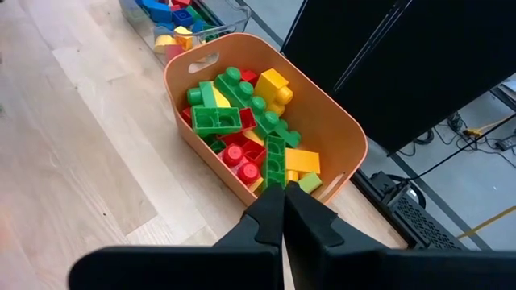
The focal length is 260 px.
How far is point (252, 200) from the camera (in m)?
0.354
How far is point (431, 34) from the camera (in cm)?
112.5
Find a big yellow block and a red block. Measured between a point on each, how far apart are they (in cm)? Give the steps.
Big yellow block: pixel (271, 89), depth ≈ 41.6 cm
Red block: pixel (250, 76), depth ≈ 44.6 cm
Difference across the image ≈ 4.4 cm
Depth difference = 44.6 − 41.6 = 3.0 cm
Distance = √(difference across the image² + depth difference²) = √(4.4² + 3.0²) = 5.3 cm
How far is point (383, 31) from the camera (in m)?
1.228
